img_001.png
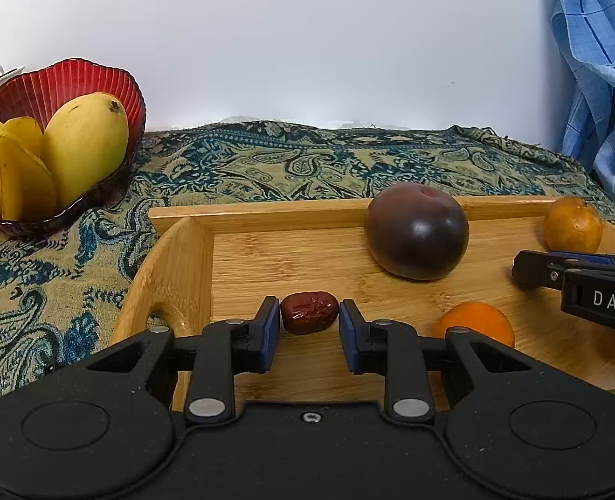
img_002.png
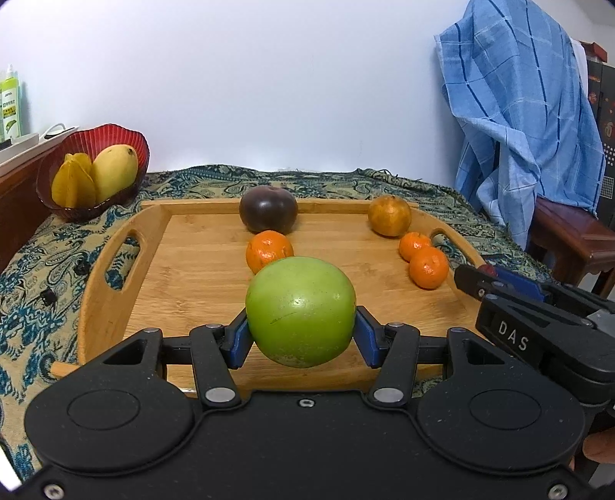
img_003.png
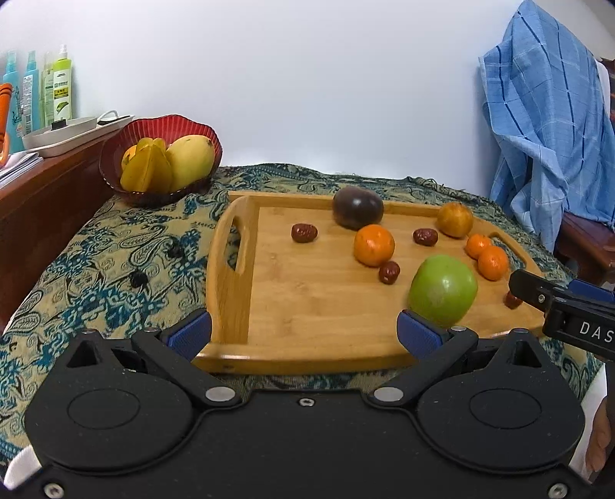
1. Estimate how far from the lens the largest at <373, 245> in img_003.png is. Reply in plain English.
It's about 27.2 cm away.
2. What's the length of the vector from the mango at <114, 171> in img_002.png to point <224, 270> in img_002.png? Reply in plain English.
That's roughly 25.5 cm.
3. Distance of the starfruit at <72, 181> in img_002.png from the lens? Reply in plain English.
Looks like 29.5 cm.
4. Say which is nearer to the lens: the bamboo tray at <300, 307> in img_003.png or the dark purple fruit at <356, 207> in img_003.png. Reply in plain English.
The bamboo tray sits closer.
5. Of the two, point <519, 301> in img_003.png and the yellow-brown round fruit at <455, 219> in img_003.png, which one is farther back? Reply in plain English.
The yellow-brown round fruit at <455, 219> in img_003.png is further away.
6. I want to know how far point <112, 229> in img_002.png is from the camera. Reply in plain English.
I'd estimate 30.9 cm.
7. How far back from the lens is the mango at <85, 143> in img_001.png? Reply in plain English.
Close to 22.0 cm.
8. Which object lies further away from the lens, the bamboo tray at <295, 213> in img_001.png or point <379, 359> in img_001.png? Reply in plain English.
The bamboo tray at <295, 213> in img_001.png is the more distant one.
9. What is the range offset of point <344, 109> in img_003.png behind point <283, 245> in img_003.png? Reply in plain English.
Something like 30.7 cm.
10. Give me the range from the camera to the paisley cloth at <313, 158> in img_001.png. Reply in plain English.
The camera is 35.2 cm from the paisley cloth at <313, 158> in img_001.png.
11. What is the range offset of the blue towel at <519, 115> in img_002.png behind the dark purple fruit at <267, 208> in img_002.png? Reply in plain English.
The blue towel at <519, 115> in img_002.png sits 16.8 cm further back.
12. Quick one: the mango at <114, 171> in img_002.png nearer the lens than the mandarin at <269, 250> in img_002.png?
nope
